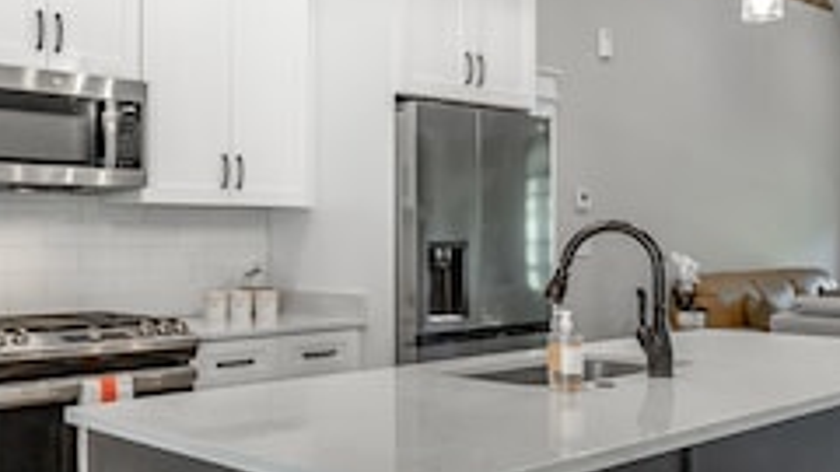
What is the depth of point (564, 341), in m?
2.45
